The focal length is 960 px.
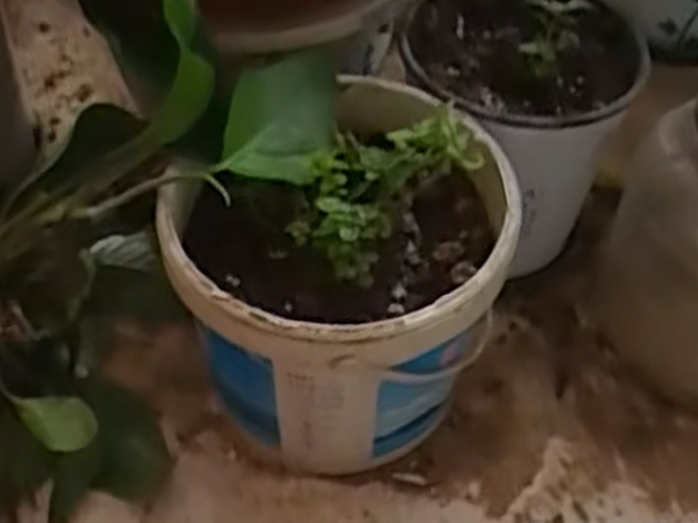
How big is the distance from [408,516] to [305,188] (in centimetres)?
22.6

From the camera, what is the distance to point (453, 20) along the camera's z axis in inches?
26.58

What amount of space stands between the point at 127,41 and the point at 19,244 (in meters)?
0.160

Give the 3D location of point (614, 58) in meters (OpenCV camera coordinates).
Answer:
(0.172, -0.132, 0.624)

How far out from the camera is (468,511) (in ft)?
2.045

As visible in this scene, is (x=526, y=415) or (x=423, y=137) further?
(x=526, y=415)

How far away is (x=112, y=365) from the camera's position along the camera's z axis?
2.337 ft

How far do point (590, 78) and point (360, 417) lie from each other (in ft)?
0.871

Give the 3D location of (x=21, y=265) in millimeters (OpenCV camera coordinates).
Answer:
(-210, 3, 614)

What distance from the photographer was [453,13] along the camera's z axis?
67.3 centimetres

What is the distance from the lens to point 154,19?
0.615m

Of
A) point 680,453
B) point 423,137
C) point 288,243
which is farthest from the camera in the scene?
point 680,453

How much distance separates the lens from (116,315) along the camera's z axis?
71.2 centimetres

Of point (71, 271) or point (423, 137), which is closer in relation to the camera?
point (423, 137)

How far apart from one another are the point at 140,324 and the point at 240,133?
0.210 m

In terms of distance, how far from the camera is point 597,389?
0.678 metres

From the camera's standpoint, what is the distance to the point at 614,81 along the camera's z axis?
62.6cm

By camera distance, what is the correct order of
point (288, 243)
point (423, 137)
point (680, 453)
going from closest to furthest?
point (423, 137)
point (288, 243)
point (680, 453)

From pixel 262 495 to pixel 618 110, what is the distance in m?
0.336

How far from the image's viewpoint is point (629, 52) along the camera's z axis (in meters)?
0.623

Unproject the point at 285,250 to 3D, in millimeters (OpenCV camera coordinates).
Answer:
(-38, -7, 580)

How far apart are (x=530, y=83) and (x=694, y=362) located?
0.222 m
